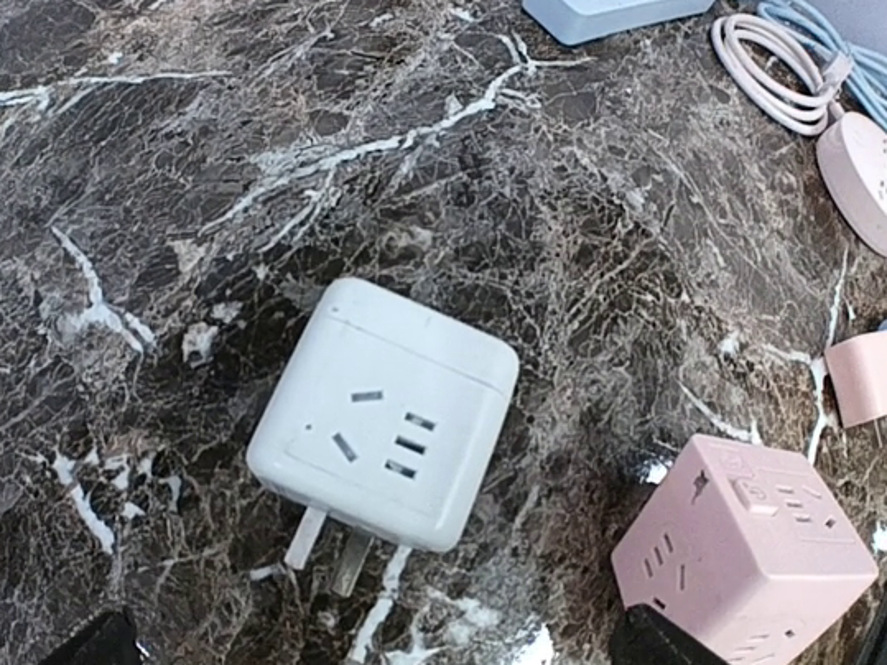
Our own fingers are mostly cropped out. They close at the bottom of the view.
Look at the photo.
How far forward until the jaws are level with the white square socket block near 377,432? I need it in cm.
Around 5.2 cm to go.
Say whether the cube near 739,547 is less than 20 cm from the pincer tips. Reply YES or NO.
YES.
